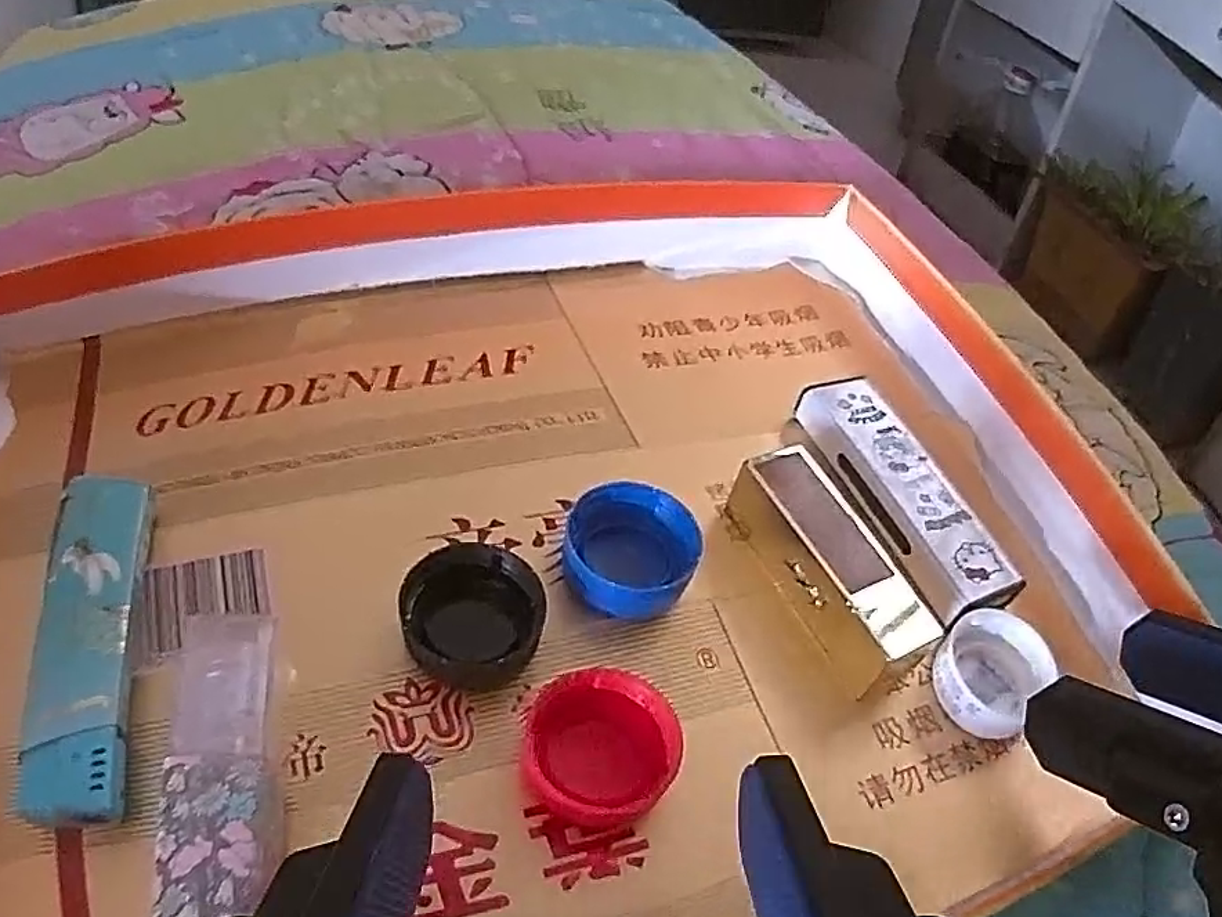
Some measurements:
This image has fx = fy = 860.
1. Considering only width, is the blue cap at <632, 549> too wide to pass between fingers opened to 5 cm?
No.
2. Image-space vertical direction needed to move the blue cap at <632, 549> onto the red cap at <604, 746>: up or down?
Down.
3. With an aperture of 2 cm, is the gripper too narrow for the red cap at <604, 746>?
Yes.
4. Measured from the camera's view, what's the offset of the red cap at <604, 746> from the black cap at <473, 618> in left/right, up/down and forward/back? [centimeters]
2.7 cm right, 2.5 cm down and 1.1 cm back.
